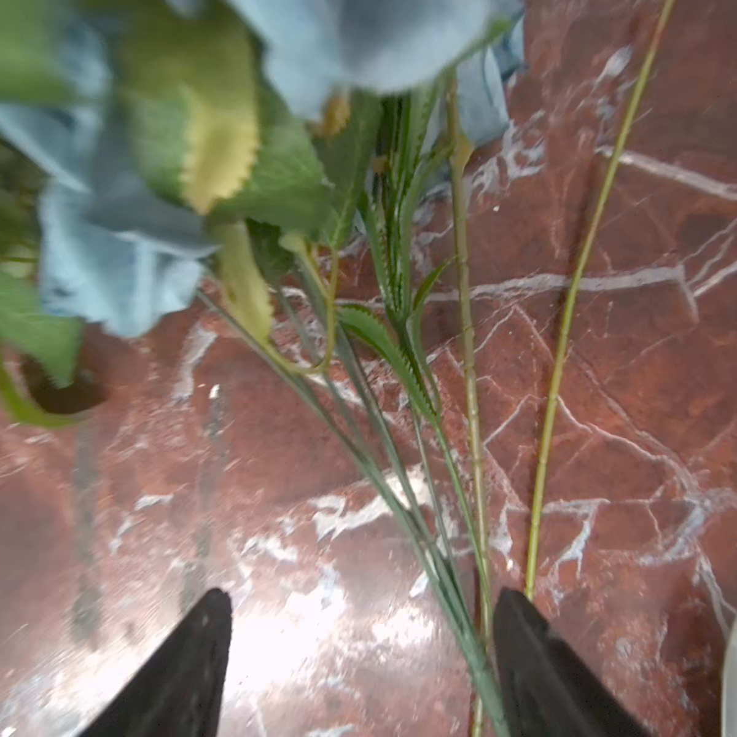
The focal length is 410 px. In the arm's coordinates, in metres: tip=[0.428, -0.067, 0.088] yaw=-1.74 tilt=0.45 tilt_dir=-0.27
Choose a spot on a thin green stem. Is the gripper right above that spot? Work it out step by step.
Thin green stem: at (633, 109)
Spot straight below the gripper: (353, 497)
Offset right in the picture ≈ 0.113 m
Offset up in the picture ≈ 0.150 m
Picture right, in the arm's axes = (cos(yaw), sin(yaw)) = (cos(-1.74), sin(-1.74)) = (-0.168, -0.986)
Picture up, in the arm's axes = (-sin(yaw), cos(yaw)) = (0.986, -0.168)
Move = offset right * picture right + offset up * picture up = 0.113 * (-0.168, -0.986) + 0.150 * (0.986, -0.168) = (0.129, -0.137) m
Target = tip + move = (0.428, -0.067) + (0.129, -0.137) = (0.557, -0.204) m
Length of the move = sqrt(0.129^2 + (-0.137)^2) = 0.188 m
Lined up (within 0.02 m)? 0.188 >= 0.02, so no
